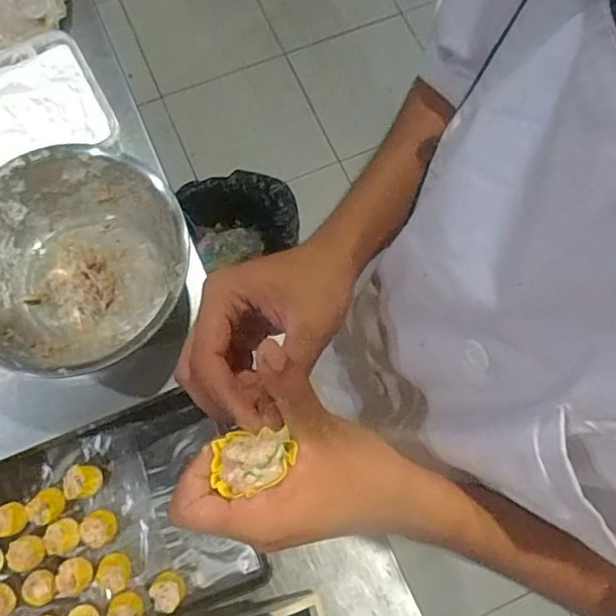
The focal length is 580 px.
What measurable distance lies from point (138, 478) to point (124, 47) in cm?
146.6

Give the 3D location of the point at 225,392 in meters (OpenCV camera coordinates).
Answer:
(-0.048, 0.049, 0.333)

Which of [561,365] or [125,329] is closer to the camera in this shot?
[561,365]

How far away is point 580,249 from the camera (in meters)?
0.237

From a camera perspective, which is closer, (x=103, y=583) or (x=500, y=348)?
(x=500, y=348)

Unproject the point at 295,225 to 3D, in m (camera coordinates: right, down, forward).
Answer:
(-0.028, -0.184, 1.292)

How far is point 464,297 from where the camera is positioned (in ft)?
1.020

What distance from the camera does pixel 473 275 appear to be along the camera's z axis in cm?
29.7

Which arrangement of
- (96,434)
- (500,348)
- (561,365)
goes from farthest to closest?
(96,434)
(500,348)
(561,365)

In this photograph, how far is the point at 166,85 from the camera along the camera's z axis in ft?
5.781

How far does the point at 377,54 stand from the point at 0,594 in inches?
71.67

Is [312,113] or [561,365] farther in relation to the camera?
[312,113]

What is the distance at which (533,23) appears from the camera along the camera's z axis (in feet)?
0.918

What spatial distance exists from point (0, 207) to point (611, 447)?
1.891 ft

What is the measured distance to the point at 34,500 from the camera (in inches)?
24.42

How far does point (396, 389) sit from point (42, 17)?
0.586 metres

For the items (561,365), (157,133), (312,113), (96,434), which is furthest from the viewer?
(312,113)

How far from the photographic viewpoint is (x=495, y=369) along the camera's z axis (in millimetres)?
324

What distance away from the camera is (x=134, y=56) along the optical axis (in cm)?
171.5

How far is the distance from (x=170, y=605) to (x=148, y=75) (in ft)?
4.903

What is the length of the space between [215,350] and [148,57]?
1673 mm

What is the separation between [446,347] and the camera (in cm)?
35.8

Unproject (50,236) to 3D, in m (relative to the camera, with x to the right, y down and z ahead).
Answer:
(-0.289, -0.081, 0.636)
